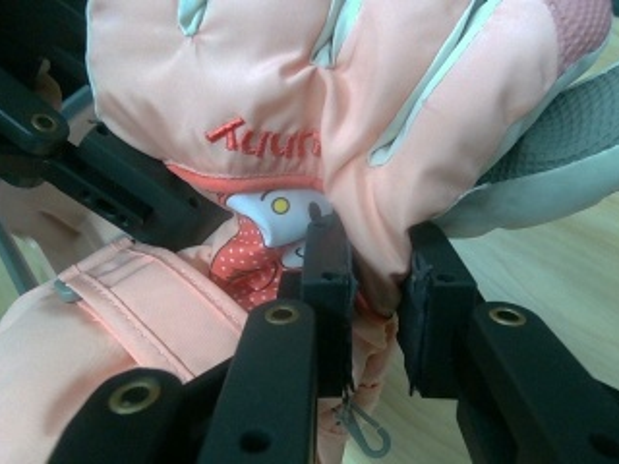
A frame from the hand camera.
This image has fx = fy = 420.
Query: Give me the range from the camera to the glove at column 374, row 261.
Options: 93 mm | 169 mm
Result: 93 mm
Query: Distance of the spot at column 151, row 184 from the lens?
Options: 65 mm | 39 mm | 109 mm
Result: 109 mm
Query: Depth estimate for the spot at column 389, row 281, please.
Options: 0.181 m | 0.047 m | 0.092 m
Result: 0.092 m
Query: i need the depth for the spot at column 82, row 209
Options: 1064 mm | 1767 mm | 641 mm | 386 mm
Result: 386 mm
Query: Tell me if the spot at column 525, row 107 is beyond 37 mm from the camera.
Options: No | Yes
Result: Yes
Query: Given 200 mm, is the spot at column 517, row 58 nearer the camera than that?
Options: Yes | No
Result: Yes
